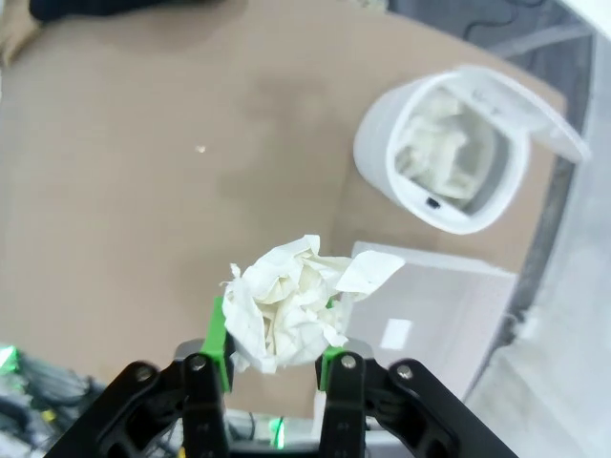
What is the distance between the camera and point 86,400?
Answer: 0.646m, roughly.
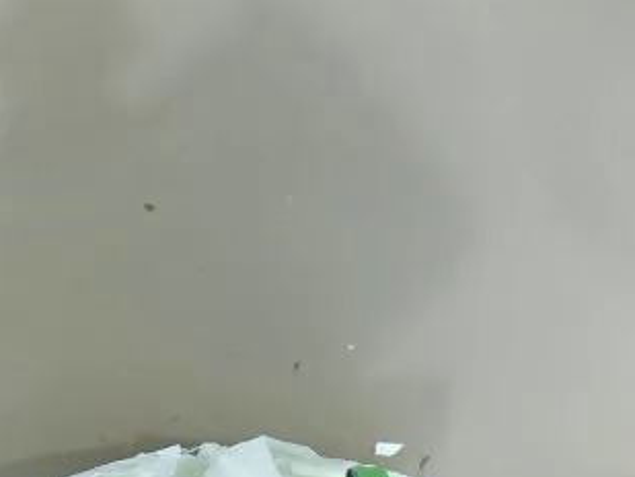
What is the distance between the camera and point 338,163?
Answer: 0.143m, roughly.
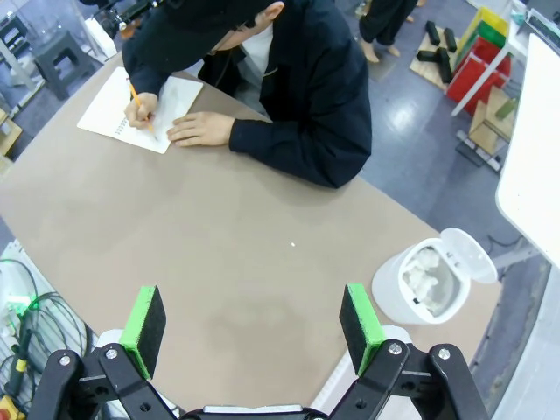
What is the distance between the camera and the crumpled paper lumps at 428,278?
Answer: 0.524m, roughly.
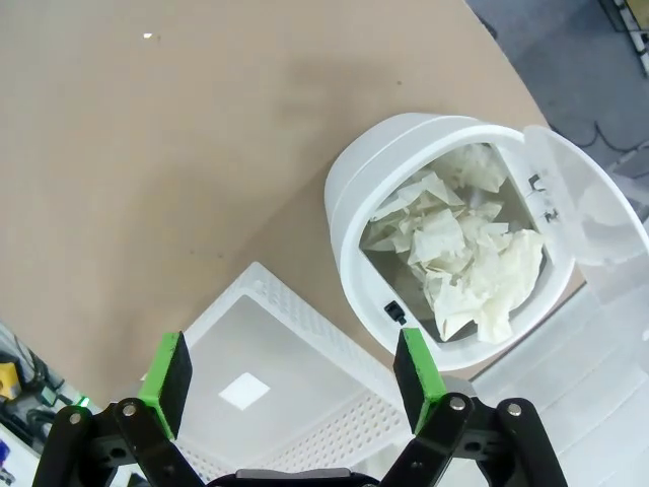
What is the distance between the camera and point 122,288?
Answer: 0.324m, roughly.
